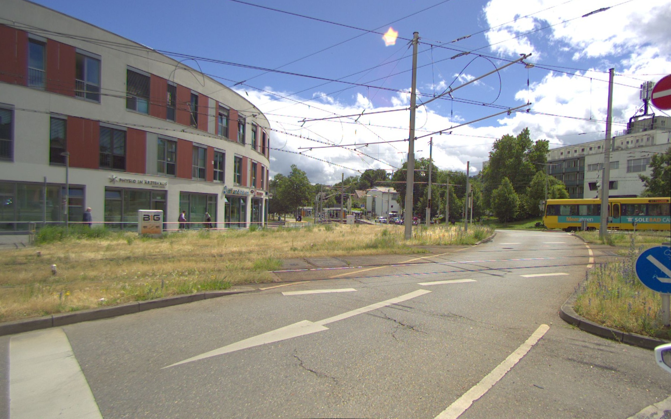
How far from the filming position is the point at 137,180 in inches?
937

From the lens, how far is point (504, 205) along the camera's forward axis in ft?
213

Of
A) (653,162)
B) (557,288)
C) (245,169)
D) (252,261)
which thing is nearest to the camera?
(557,288)

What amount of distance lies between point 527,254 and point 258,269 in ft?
32.2

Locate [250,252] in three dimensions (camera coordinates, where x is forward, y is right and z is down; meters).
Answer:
(11.79, -3.02, 1.33)

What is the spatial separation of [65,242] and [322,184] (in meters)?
51.3

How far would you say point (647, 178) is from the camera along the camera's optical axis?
5067 cm

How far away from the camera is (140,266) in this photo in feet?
28.7

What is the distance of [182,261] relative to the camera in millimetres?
9834

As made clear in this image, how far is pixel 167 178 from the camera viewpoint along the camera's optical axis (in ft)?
84.6

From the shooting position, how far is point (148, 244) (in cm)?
1456

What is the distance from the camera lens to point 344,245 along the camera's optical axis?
14.1 m

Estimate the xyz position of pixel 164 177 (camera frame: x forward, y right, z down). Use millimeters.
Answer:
(25621, -12900, -2480)

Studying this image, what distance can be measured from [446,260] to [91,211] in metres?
21.7

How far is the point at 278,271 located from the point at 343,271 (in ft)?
5.39

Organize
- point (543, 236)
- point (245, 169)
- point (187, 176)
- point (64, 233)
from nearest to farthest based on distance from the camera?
point (64, 233)
point (543, 236)
point (187, 176)
point (245, 169)

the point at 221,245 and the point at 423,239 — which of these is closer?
the point at 221,245

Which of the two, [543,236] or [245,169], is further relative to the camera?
[245,169]

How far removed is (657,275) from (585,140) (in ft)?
301

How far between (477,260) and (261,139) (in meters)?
35.3

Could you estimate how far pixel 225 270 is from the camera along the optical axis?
29.2ft

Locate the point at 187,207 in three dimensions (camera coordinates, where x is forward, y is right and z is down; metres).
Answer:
(27.79, -12.19, -0.33)

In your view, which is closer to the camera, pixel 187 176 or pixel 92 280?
pixel 92 280
